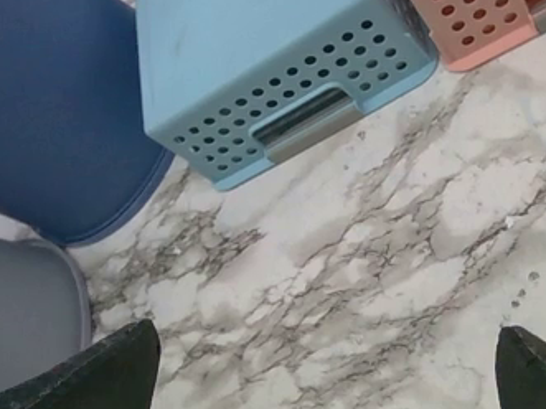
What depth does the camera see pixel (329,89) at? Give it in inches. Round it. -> 18 inches
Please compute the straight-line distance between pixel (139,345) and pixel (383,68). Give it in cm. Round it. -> 34 centimetres
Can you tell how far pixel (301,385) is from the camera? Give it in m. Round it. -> 0.43 metres
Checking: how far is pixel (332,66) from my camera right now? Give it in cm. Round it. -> 44 centimetres
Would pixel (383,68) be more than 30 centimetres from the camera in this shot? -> yes
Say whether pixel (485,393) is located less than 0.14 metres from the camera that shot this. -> no
